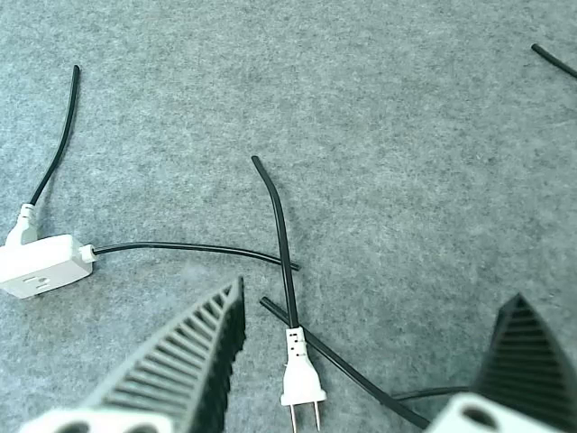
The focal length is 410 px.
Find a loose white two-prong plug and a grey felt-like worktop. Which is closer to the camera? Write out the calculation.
Loose white two-prong plug: pixel (301, 383), depth: about 21.4 cm
Grey felt-like worktop: pixel (407, 108), depth: about 29.0 cm
Depths: 21.4 < 29.0
Closer to the camera: loose white two-prong plug
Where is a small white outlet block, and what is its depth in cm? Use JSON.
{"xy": [36, 265], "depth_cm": 23.1}
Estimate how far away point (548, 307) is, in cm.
23.3
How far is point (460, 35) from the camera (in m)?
0.31
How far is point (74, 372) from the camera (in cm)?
23.5
